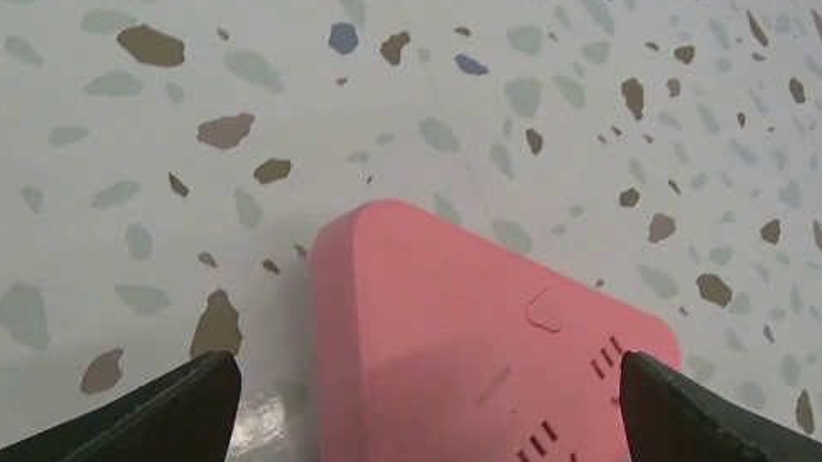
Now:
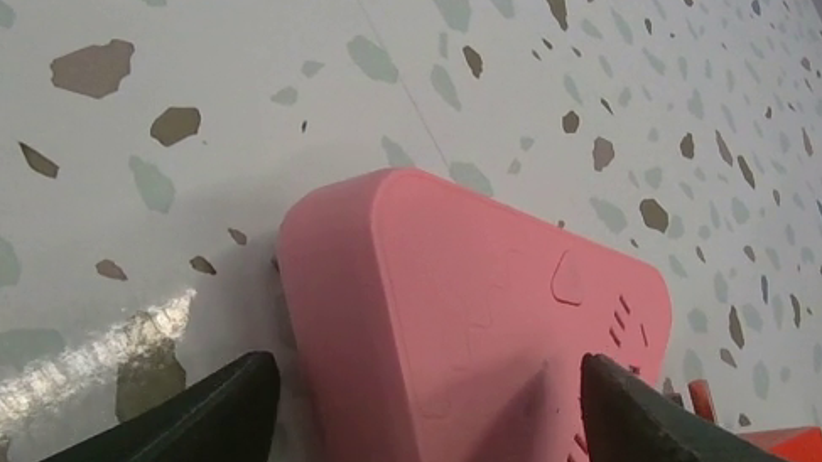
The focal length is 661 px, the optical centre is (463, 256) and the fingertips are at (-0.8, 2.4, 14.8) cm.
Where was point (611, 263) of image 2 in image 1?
[604, 307]
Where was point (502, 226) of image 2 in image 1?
[484, 254]
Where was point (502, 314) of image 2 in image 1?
[468, 322]
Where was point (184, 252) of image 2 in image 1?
[260, 255]
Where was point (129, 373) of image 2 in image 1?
[203, 328]
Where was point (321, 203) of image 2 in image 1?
[339, 220]
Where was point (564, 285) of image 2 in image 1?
[541, 313]
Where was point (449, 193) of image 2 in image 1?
[428, 222]
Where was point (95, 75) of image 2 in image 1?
[225, 134]
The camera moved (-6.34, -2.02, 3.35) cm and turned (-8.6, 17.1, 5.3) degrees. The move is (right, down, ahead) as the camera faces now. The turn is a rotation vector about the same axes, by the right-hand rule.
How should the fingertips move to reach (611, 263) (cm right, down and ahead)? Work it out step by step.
In image 1: (604, 307)
Lens distortion: small
Without the rotation = (604, 307) rotated by (8.6, -17.1, -5.3) degrees = (404, 203)
Shift in x = 404 - 611 = -207 px
Pixels from centre = 404 - 463 = -59 px
Depth = (focal length * move right - pixels from centre * move ahead) / shift = (661 * (-6.34) - (-59) * 3.35) / (-207) = (-4190.74 - (-197.65)) / (-207) = -3993.09 / (-207) = 19.3 cm
Right of the camera = (x - centre x) * depth / focal length = (611 - 463) * 19.3 / 661 = 4.3 cm
Down from the camera = (y - centre y) * depth / focal length = (263 - 256) * 19.3 / 661 = 0.2 cm
From the fingertips = (right, down, depth) - fingertips = (4.3, 0.2, 19.3) - (-0.8, 2.4, 14.8) = (5.1, -2.2, 4.5) cm
Would the fingertips close on that exact spot? no
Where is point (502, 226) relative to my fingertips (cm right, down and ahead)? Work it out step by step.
In image 1: (484, 254)
Lens distortion: small
Without the rotation = (484, 254) rotated by (8.6, -17.1, -5.3) degrees = (276, 159)
Shift in x = 276 - 502 = -226 px
Pixels from centre = 276 - 463 = -187 px
Depth = (focal length * move right - pixels from centre * move ahead) / shift = (661 * (-6.34) - (-187) * 3.35) / (-226) = (-4190.74 - (-626.45)) / (-226) = -3564.29 / (-226) = 15.8 cm
Right of the camera = (x - centre x) * depth / focal length = (502 - 463) * 15.8 / 661 = 0.9 cm
Down from the camera = (y - centre y) * depth / focal length = (226 - 256) * 15.8 / 661 = -0.7 cm
From the fingertips = (right, down, depth) - fingertips = (0.9, -0.7, 15.8) - (-0.8, 2.4, 14.8) = (1.7, -3.1, 1.0) cm
Would the fingertips close on that exact spot? no
